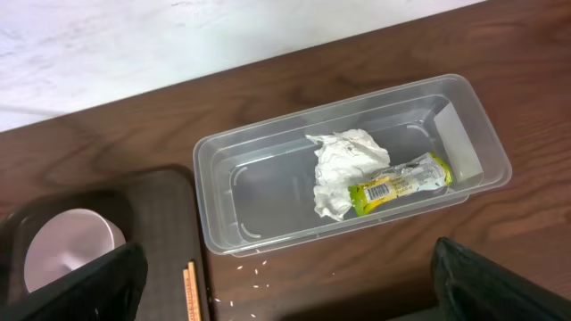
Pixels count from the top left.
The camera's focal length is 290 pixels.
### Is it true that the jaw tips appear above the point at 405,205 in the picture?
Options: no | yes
no

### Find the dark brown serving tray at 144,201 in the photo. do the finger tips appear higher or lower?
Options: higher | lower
lower

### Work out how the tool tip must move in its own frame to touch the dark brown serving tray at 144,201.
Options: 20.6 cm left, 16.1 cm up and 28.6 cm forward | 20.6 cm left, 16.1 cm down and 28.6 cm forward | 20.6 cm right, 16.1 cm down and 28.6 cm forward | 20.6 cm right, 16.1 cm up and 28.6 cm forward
20.6 cm left, 16.1 cm down and 28.6 cm forward

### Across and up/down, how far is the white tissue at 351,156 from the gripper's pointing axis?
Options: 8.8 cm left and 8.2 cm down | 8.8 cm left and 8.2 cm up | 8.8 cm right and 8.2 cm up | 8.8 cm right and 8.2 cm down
8.8 cm right and 8.2 cm down

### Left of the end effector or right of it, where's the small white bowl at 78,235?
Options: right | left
left

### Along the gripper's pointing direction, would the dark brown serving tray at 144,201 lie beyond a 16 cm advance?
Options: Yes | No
Yes

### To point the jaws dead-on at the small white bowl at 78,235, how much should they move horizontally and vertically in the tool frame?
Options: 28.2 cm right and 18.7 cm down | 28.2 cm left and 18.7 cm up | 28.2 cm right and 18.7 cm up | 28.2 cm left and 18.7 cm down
28.2 cm left and 18.7 cm down

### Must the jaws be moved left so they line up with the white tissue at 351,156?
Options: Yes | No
No

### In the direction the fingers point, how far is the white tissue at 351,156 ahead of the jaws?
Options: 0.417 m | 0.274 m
0.274 m

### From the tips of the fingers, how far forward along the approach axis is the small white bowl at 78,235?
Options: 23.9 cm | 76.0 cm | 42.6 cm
23.9 cm

